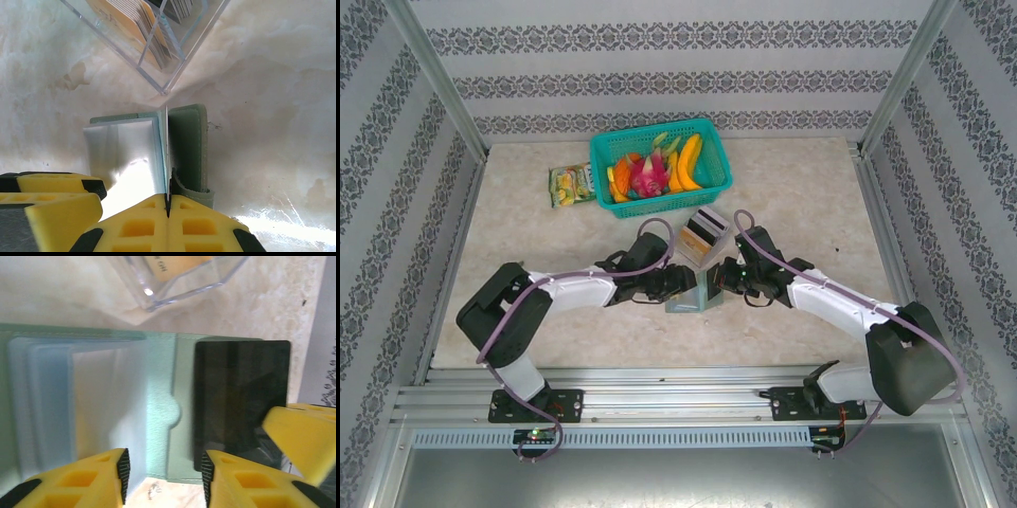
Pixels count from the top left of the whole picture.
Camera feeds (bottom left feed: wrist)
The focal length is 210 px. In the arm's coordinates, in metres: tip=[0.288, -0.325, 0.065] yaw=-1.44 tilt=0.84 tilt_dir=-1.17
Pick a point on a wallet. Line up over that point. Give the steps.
Wallet: at (160, 377)
Going straight down, the gripper lands at: (107, 426)
Gap right in the picture ~ 0.038 m
Gap up in the picture ~ 0.026 m
Picture right, in the arm's axes = (cos(yaw), sin(yaw)) = (cos(-1.44), sin(-1.44)) = (0.130, -0.991)
Picture up, in the arm's axes = (-sin(yaw), cos(yaw)) = (0.991, 0.130)
Move = gap right * picture right + gap up * picture up = 0.038 * (0.130, -0.991) + 0.026 * (0.991, 0.130) = (0.031, -0.034) m
Goal = tip + move = (0.288, -0.325) + (0.031, -0.034) = (0.319, -0.359) m
Length of the move = sqrt(0.031**2 + (-0.034)**2) = 0.046 m
Lined up already (within 0.02 m)? 0.046 >= 0.02, so no
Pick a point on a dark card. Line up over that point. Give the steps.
Dark card: at (239, 393)
Going straight down, the gripper lands at: (107, 426)
Gap right in the picture ~ 0.059 m
Gap up in the picture ~ 0.019 m
Picture right, in the arm's axes = (cos(yaw), sin(yaw)) = (cos(-1.44), sin(-1.44)) = (0.130, -0.991)
Picture up, in the arm's axes = (-sin(yaw), cos(yaw)) = (0.991, 0.130)
Move = gap right * picture right + gap up * picture up = 0.059 * (0.130, -0.991) + 0.019 * (0.991, 0.130) = (0.026, -0.056) m
Goal = tip + move = (0.288, -0.325) + (0.026, -0.056) = (0.314, -0.381) m
Length of the move = sqrt(0.026**2 + (-0.056)**2) = 0.062 m
Lined up already (within 0.02 m)? 0.062 >= 0.02, so no
